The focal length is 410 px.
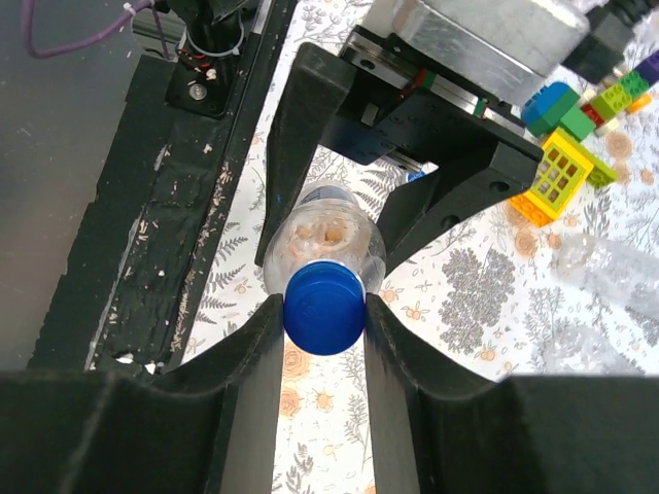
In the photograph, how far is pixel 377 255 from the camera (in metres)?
0.19

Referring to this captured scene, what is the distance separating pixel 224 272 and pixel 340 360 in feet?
0.51

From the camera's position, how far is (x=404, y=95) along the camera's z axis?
0.16 m

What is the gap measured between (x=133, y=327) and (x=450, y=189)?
0.36 meters

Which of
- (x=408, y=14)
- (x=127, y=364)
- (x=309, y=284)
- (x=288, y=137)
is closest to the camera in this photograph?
(x=408, y=14)

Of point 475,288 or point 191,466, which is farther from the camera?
point 475,288

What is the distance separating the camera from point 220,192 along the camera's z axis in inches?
18.02

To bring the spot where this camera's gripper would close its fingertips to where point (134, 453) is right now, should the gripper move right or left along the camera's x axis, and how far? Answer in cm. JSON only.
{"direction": "left", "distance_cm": 1.7}

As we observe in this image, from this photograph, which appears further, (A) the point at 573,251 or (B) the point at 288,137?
(A) the point at 573,251

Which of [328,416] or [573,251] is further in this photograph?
[573,251]

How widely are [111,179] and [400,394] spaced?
1.504 feet

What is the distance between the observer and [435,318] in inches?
17.87

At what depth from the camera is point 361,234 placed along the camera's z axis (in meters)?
0.19

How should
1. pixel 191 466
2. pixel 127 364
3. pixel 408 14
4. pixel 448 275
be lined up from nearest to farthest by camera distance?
pixel 191 466, pixel 408 14, pixel 127 364, pixel 448 275

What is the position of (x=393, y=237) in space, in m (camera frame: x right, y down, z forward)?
(0.033, -0.007, 0.210)

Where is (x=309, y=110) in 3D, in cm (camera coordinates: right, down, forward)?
(-0.8, -5.4, 15.6)

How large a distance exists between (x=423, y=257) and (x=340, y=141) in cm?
27.6

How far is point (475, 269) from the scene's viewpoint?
0.47 meters

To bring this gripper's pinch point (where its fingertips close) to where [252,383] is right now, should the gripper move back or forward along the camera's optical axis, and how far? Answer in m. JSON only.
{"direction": "back", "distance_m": 0.071}

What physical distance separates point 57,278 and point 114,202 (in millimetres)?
97

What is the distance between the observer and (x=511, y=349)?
18.05 inches

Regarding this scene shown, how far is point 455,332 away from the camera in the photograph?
453 millimetres

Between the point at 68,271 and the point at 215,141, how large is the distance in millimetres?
209

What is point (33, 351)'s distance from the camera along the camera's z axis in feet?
1.30

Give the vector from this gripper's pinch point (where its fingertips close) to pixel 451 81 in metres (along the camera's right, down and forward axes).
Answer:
(0.047, -0.083, 0.002)

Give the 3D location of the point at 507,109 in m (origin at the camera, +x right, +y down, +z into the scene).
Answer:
(0.072, -0.058, 0.163)

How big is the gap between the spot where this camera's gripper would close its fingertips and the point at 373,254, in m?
0.05
